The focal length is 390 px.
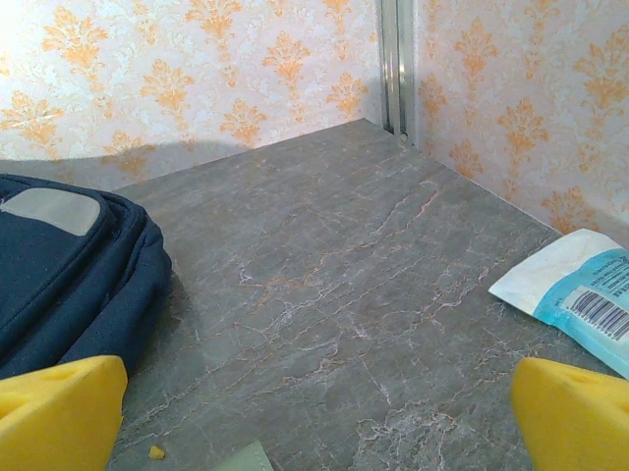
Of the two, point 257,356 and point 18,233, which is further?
point 18,233

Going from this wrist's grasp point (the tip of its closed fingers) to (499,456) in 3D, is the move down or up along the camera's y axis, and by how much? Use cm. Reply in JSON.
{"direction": "down", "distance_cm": 6.4}

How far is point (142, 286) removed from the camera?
0.763ft

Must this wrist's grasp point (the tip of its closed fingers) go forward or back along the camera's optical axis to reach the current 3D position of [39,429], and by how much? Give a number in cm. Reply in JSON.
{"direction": "back", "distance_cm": 2.8}

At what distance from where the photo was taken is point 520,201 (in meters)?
0.392

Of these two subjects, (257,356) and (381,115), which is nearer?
(257,356)

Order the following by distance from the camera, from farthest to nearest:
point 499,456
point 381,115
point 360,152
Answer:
point 381,115, point 360,152, point 499,456

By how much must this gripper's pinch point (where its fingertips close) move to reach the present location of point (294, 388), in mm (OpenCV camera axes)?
(-14, 50, 116)

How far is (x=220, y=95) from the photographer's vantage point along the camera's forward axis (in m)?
0.455

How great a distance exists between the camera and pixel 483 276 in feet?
0.842

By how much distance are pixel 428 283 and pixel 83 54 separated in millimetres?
405

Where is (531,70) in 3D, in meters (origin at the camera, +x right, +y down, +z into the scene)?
(0.185, -0.141, 0.331)

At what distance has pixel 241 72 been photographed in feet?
1.476

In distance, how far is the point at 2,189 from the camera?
0.344 m

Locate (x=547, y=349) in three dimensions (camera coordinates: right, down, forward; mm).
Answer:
(124, 64, 205)

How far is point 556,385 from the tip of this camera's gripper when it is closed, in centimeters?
5.1

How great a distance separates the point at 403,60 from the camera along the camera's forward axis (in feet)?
1.569

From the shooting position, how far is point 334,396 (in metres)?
0.201

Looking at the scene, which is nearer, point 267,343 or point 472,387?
point 472,387

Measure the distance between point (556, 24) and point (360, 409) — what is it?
320 mm

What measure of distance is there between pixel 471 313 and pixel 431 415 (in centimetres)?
7.2

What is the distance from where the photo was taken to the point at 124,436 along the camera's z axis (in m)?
0.200

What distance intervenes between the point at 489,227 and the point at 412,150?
15.8cm

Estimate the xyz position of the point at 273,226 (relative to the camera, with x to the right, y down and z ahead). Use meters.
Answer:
(-0.040, -0.005, 0.342)

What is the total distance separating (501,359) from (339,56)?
406 millimetres

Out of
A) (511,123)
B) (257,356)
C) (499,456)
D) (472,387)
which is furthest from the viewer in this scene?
(511,123)

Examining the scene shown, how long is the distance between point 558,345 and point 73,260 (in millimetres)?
289
